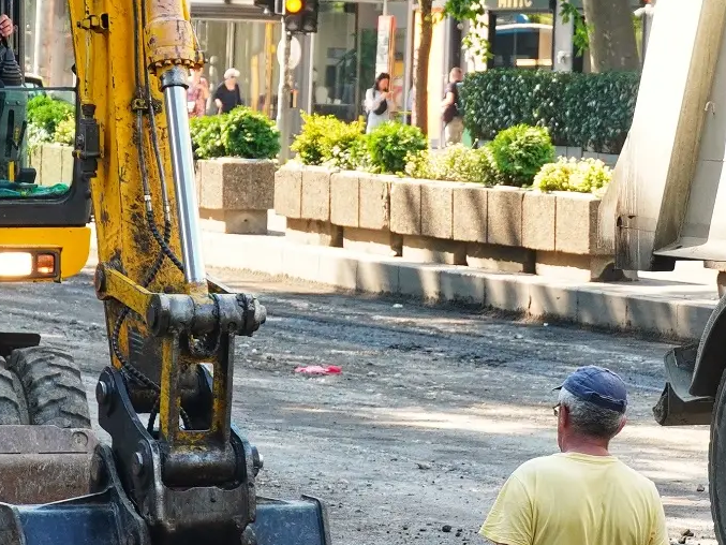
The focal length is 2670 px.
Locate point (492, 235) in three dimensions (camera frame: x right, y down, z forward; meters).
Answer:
(1.18, -0.34, 24.31)

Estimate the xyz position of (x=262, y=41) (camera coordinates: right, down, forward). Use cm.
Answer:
(-217, -497, 5742)

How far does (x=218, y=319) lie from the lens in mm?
6485

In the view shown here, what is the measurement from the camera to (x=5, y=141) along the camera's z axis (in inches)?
423

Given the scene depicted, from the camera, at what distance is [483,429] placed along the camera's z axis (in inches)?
590

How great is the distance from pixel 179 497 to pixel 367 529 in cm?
508

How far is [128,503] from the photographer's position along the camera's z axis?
258 inches

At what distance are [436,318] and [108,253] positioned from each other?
15136mm

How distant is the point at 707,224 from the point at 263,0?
85.6ft

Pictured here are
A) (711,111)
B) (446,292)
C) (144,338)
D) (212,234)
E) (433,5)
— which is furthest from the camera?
(433,5)

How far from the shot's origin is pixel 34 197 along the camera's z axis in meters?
10.8

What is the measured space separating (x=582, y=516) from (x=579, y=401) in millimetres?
270

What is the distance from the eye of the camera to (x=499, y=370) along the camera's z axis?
1814 centimetres

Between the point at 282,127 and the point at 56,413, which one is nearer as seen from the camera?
the point at 56,413

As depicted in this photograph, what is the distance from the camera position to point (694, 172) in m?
10.6

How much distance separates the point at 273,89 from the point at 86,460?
4629 centimetres

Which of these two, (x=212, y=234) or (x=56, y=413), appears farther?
(x=212, y=234)

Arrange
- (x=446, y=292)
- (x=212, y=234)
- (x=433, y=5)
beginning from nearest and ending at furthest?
(x=446, y=292), (x=212, y=234), (x=433, y=5)

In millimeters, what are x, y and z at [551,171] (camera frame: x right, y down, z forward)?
(1705, -915, 24161)

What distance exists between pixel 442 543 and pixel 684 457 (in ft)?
10.1

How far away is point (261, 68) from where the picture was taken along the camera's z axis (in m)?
57.0

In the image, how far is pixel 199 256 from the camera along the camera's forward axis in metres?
6.82

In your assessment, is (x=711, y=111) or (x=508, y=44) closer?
(x=711, y=111)
